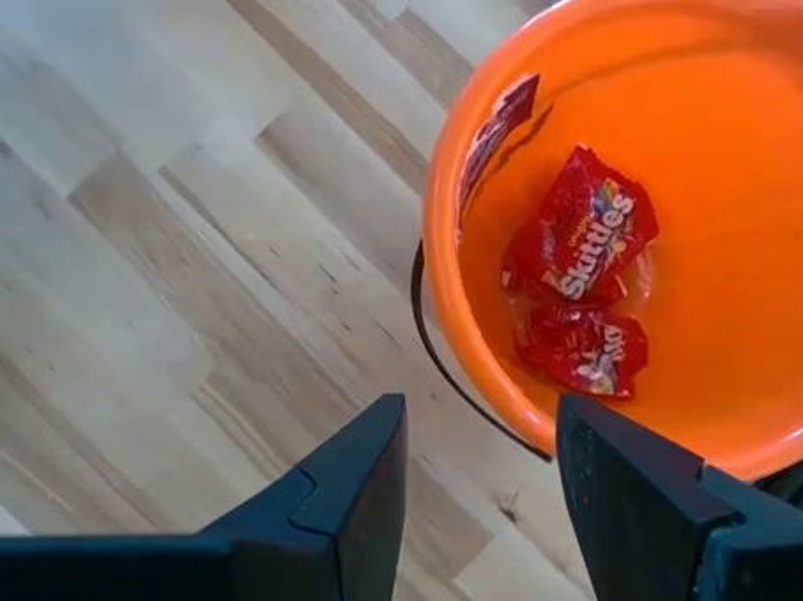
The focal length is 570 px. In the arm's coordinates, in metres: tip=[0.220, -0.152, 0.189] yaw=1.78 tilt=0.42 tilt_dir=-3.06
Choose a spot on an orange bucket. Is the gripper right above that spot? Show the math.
Orange bucket: at (690, 228)
Where the gripper would land: (436, 372)
Error right in the picture: about 0.126 m
Error up in the picture: about 0.073 m
Picture right, in the arm's axes = (cos(yaw), sin(yaw)) = (cos(1.78), sin(1.78)) = (-0.208, 0.978)
Picture up, in the arm's axes = (-sin(yaw), cos(yaw)) = (-0.978, -0.208)
Move = error right * picture right + error up * picture up = 0.126 * (-0.208, 0.978) + 0.073 * (-0.978, -0.208) = (-0.098, 0.108) m
New position = tip + move = (0.220, -0.152) + (-0.098, 0.108) = (0.122, -0.044) m
Length of the move = sqrt((-0.098)^2 + 0.108^2) = 0.146 m
Lined up (within 0.02 m)? 0.146 >= 0.02, so no
